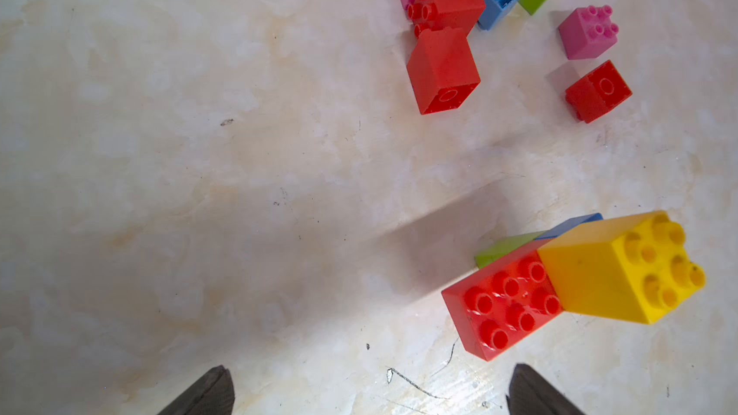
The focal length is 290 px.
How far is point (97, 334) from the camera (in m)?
0.153
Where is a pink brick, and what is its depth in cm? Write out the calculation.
Pixel: (589, 31)
Edge pixels: (581, 7), (597, 56)
Size in the image = √((597 - 581)² + (56 - 7)²) = 52 px
Real size ≈ 4.1 cm
Distance = focal length × real size / size in the image = 290 × 4.1 / 52 = 22.9 cm
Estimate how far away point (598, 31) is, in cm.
23.9
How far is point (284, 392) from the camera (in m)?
0.165
